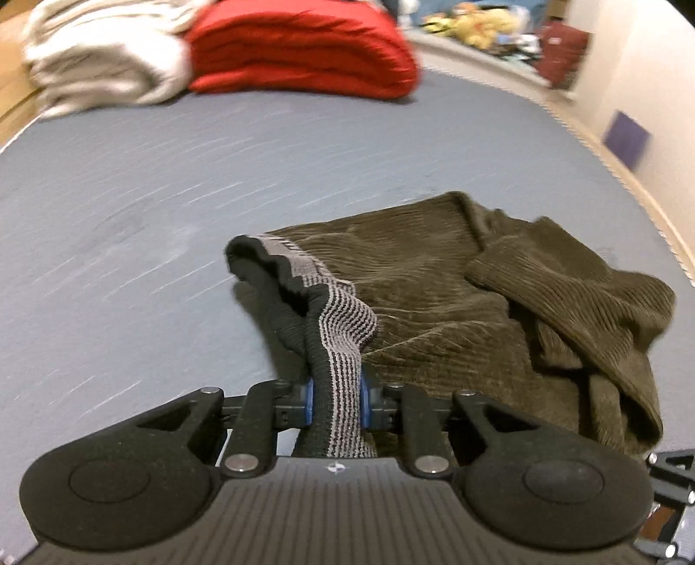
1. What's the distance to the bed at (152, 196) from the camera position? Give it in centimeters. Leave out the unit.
40.1
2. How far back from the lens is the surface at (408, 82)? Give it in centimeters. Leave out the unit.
67.7
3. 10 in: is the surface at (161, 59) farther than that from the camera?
yes
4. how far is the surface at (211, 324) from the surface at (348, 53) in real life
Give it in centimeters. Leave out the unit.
66.8
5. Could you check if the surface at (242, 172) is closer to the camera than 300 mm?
no
